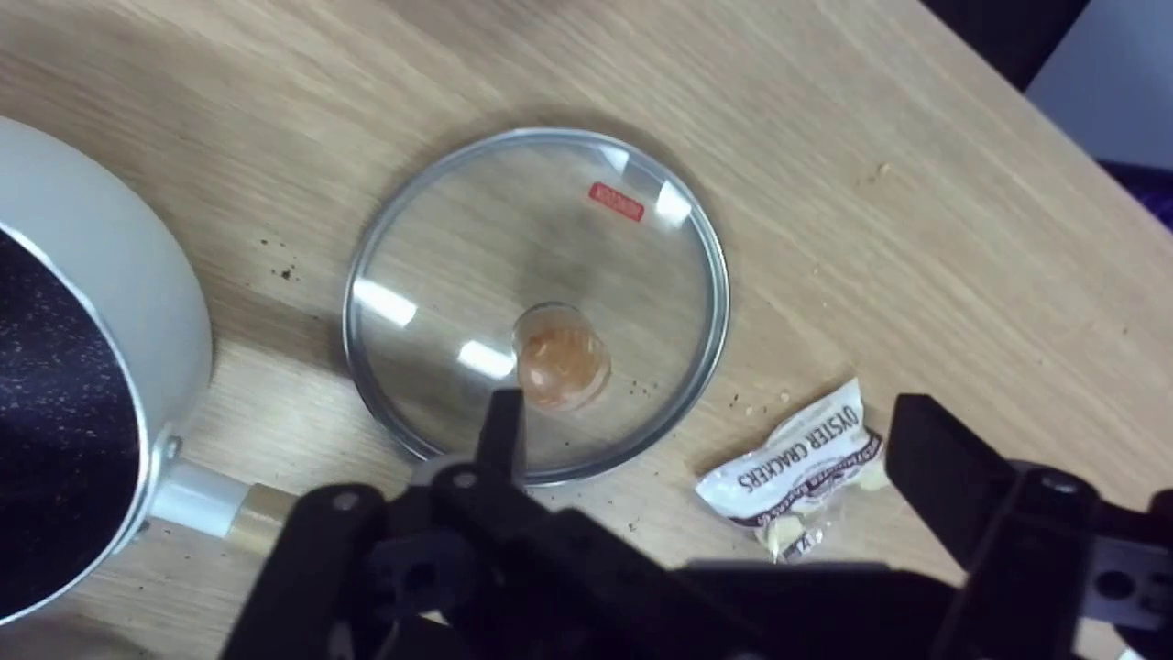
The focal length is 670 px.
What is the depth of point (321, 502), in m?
0.105
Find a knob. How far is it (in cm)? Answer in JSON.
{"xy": [563, 364], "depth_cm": 25.0}
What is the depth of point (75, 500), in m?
0.278
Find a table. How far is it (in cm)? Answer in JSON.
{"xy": [945, 311], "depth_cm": 35.3}
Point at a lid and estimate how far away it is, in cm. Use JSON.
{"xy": [537, 283], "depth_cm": 29.9}
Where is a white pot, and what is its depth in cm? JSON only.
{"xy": [119, 262], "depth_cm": 20.9}
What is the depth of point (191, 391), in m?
0.241
